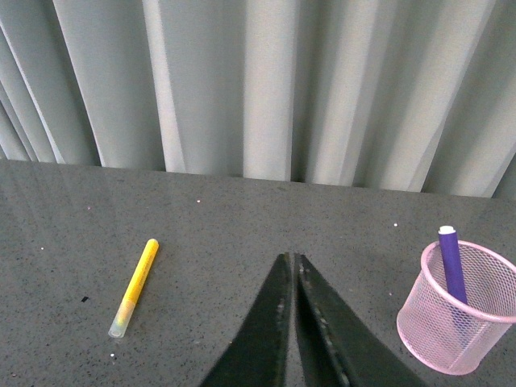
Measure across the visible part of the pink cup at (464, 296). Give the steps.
True size ≈ 12.5 cm
Endpoints: (436, 369), (484, 248)
Apparent size = √((484 - 436)² + (369 - 248)²) = 130 px
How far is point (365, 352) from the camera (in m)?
0.061
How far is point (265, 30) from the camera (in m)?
0.435
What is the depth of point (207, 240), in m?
0.445
